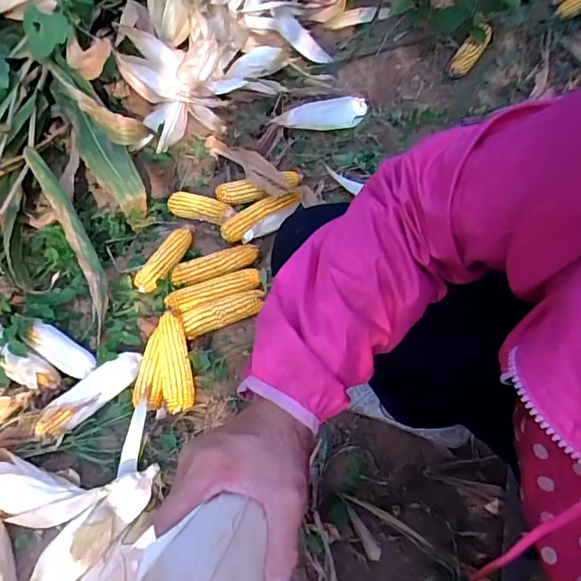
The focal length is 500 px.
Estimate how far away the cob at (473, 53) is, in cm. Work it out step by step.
Endpoints: (490, 25), (451, 77)
Physical size: about 16.0 cm
Size in pixels = sqrt((490 - 451)^2 + (77 - 25)^2) = 65 px
Distance from the camera = focal length * physical size / size in pixels = 500 * 16.0 / 65 = 123.1 cm
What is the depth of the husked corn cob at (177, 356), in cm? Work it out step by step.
Endpoints: (166, 311), (183, 412)
Physical size: about 17.5 cm
Size in pixels = sqrt((183 - 166)^2 + (412 - 311)^2) = 102 px
Distance from the camera = focal length * physical size / size in pixels = 500 * 17.5 / 102 = 85.8 cm
